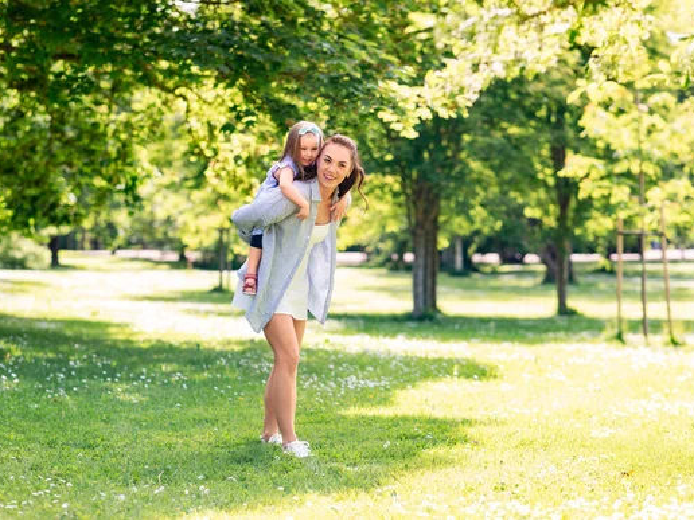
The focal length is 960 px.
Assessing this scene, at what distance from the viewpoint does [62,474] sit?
659 cm

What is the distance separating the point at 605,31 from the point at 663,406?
3.83 metres

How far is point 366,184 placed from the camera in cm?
2614

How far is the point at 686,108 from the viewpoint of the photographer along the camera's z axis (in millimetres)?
18598

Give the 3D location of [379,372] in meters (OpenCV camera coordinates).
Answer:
(0.44, 1.51, 12.74)

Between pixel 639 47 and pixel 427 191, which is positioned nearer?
pixel 639 47

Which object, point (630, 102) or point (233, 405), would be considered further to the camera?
point (630, 102)

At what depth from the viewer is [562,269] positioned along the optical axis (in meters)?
27.9

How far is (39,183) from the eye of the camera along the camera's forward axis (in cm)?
1714

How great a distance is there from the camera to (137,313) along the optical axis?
24491mm

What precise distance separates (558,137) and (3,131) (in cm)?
1314

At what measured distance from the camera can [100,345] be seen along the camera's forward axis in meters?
15.7

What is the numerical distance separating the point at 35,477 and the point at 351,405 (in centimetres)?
411

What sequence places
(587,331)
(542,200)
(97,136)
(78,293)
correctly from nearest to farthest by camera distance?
(97,136)
(587,331)
(542,200)
(78,293)

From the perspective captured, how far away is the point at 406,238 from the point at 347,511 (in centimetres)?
4585

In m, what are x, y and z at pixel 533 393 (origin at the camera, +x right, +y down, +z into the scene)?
(2.14, 1.53, 11.04)

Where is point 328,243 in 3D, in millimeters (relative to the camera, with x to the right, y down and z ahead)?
(-141, -125, 7397)

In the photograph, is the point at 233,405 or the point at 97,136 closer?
the point at 233,405

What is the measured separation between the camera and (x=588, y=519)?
17.6 ft

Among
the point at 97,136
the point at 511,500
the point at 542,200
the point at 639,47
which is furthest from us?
the point at 542,200

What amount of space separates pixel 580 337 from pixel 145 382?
35.8 ft

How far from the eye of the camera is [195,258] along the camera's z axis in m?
61.4

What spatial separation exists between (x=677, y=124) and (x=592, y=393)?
320 inches
